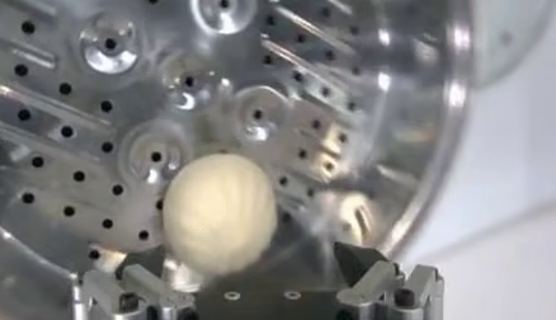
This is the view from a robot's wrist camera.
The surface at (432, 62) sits 26.0 centimetres from the camera.
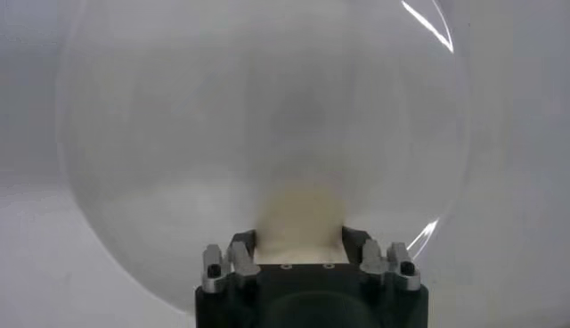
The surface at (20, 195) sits 20.6 centimetres from the camera.
